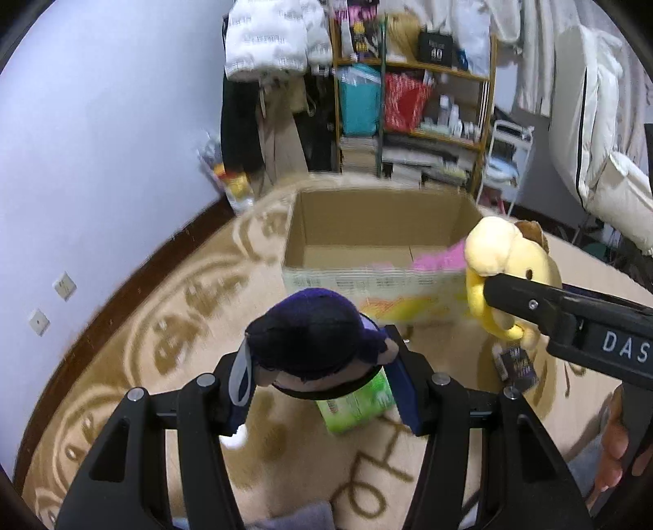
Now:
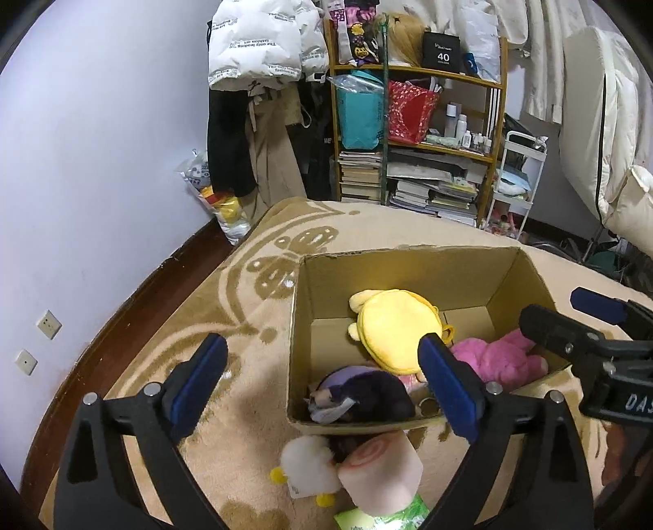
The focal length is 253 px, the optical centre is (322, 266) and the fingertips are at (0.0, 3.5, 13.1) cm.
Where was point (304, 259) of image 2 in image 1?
[300, 195]
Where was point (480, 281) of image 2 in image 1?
[438, 219]
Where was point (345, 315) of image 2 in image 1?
[331, 244]
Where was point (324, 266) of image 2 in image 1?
[315, 200]
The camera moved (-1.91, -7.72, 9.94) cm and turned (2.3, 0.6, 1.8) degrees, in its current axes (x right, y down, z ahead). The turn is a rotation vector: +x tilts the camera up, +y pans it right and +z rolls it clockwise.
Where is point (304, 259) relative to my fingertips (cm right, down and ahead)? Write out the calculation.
Same point in image 1: (300, 195)
Lens distortion: too large to triangulate
Depth ≈ 22.4 cm
Right of the camera ≈ -1.7 cm
Down from the camera ≈ -0.5 cm
Offset = (right, down, depth) - fingertips = (-1.7, -0.5, 22.4) - (0.0, 3.5, 13.1) = (-1.7, -4.0, 9.3) cm
Between the fingers? no
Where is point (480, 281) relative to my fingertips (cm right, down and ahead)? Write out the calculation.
Same point in image 1: (438, 219)
Lens distortion: too large to triangulate
Depth ≈ 25.3 cm
Right of the camera ≈ 18.5 cm
Down from the camera ≈ 1.8 cm
Offset = (right, down, depth) - fingertips = (18.5, 1.8, 25.3) - (0.0, 3.5, 13.1) = (18.5, -1.7, 12.2) cm
Between the fingers? no
